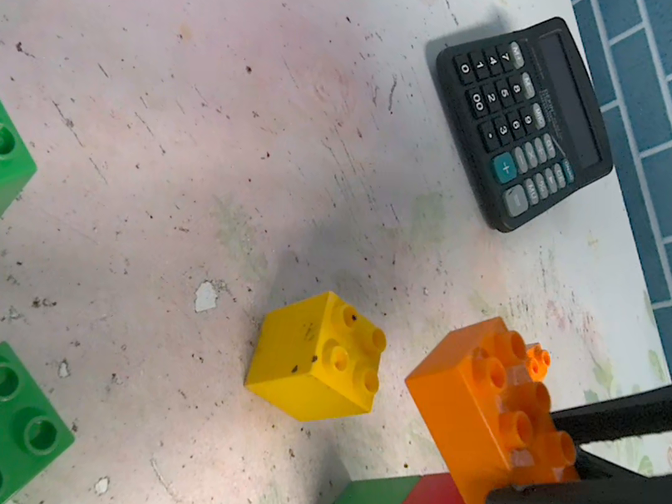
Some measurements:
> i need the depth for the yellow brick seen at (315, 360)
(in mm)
roughly 191 mm
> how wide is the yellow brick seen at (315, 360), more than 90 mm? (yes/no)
no
